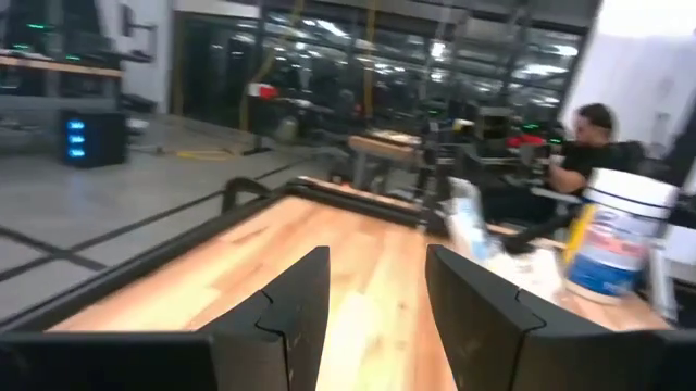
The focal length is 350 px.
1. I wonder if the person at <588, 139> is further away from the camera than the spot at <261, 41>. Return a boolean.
False
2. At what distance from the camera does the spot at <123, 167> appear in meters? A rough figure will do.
Looks like 3.3 m.
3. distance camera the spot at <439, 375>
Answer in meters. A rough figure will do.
That's 0.4 m.
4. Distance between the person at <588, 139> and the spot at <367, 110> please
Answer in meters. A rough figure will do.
3.1 m
